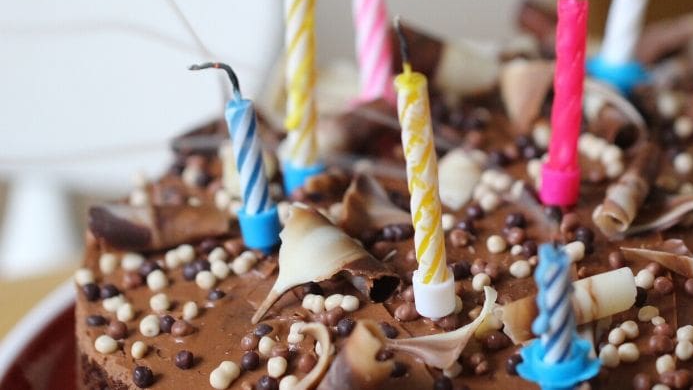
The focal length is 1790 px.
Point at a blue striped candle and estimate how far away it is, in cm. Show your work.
Position in the image: (245, 146)
Edges: (224, 63), (261, 212)
Size in the image = sqrt((261 - 224)**2 + (212 - 63)**2) = 154 px
Actual size ~ 3.0 cm
Distance = focal length * actual size / size in the image = 1790 * 3.0 / 154 = 34.9 cm
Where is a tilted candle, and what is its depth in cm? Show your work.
Position in the image: (424, 194)
Edges: (397, 19), (438, 317)
Size in the image = sqrt((438 - 397)**2 + (317 - 19)**2) = 301 px
Actual size ~ 5.4 cm
Distance = focal length * actual size / size in the image = 1790 * 5.4 / 301 = 32.1 cm
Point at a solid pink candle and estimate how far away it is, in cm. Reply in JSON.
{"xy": [567, 100], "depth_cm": 35.6}
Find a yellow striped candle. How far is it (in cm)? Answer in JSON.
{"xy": [300, 74], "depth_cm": 36.9}
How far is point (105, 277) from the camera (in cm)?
36.6
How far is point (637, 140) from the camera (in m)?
0.401
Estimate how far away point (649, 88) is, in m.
0.429
